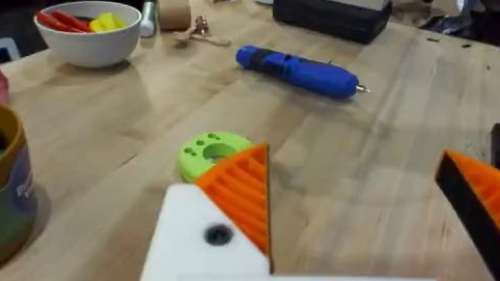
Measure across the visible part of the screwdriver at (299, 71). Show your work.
Actual size ≈ 4.5 cm
Edge pixels: (295, 86), (303, 58)
Size in pixels = √((303 − 295)² + (86 − 58)²) = 29 px
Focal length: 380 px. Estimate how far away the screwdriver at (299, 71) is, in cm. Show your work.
Distance from the camera = focal length × actual size ÷ size in pixels = 380 × 4.5 ÷ 29 = 59.0 cm
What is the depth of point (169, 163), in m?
0.430
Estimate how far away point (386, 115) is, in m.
0.561
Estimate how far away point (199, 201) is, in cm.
14.5
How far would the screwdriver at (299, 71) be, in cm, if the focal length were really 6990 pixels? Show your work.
Distance from the camera = focal length × actual size ÷ size in pixels = 6990 × 4.5 ÷ 29 = 1084.7 cm
